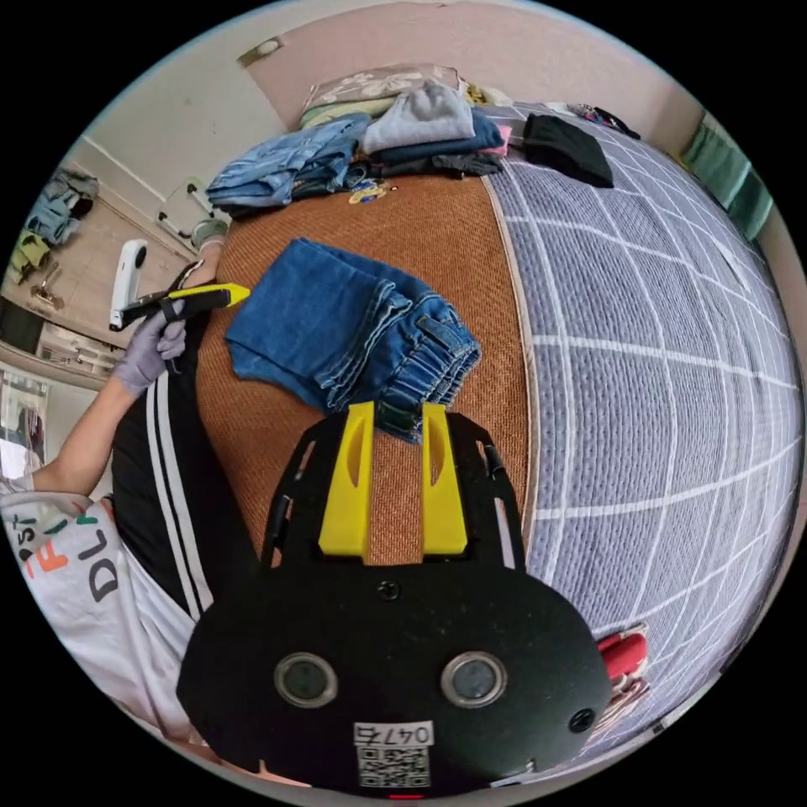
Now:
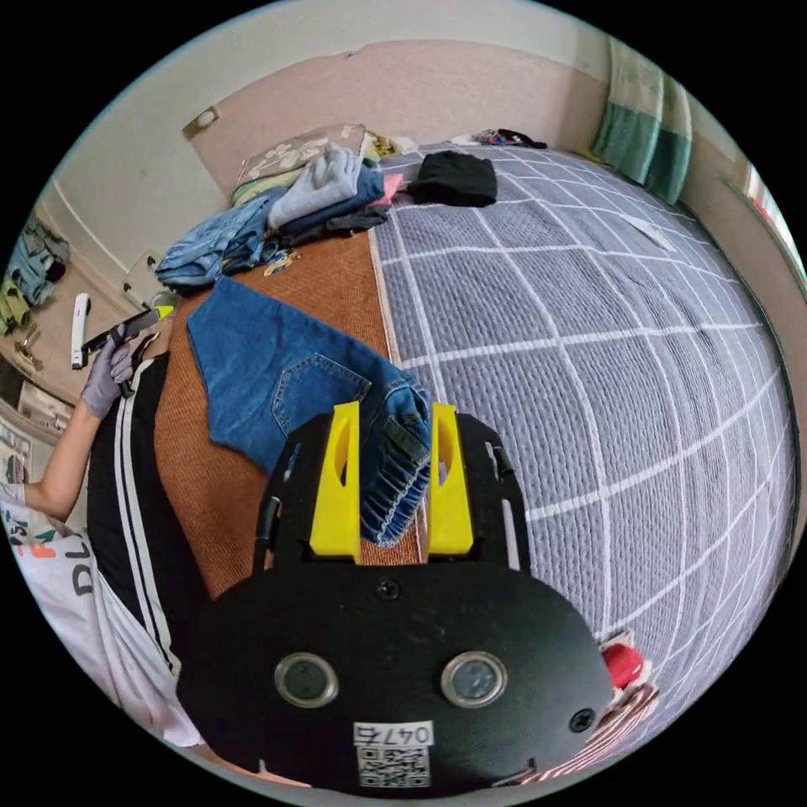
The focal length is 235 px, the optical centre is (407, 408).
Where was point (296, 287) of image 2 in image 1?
[397, 222]
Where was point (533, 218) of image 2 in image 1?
[644, 217]
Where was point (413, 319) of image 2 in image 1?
[544, 291]
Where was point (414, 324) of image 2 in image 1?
[546, 298]
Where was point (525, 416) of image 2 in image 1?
[632, 419]
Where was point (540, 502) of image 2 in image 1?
[624, 499]
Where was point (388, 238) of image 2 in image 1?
[508, 192]
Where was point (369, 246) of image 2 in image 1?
[488, 196]
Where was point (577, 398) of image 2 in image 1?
[669, 413]
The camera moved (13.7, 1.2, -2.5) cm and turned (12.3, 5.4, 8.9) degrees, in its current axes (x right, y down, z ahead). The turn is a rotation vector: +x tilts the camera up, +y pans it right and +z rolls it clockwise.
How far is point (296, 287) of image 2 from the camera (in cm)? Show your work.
Match in image 1: (397, 222)
Lens distortion: too large to triangulate
Estimated depth ≈ 43.2 cm
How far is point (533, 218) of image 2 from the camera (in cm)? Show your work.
Match in image 1: (644, 217)
Lens distortion: too large to triangulate
Estimated depth ≈ 41.1 cm
